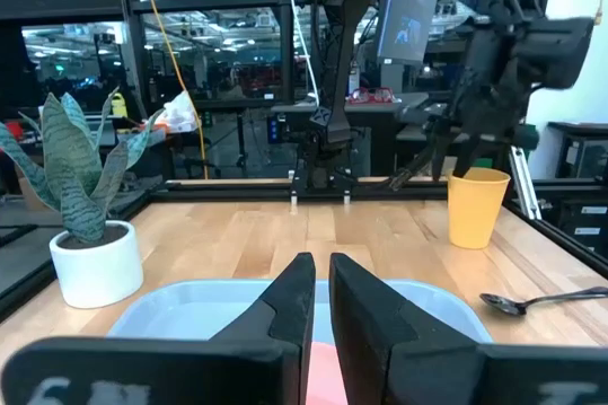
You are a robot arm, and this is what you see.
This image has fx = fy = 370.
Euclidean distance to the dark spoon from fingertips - 0.374 m
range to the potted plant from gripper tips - 0.378 m
